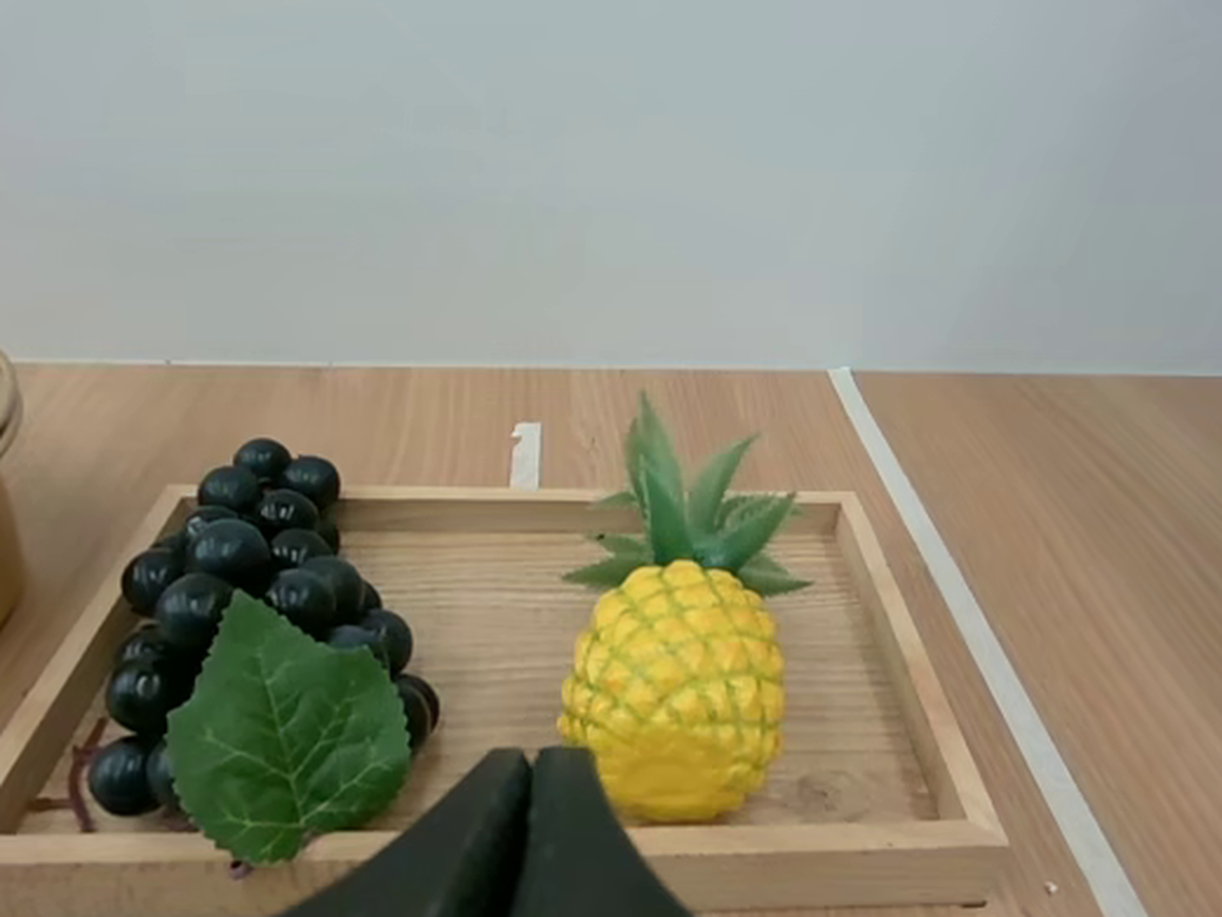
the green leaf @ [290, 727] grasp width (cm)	5.4
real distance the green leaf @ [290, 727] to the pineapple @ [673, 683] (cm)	9.1
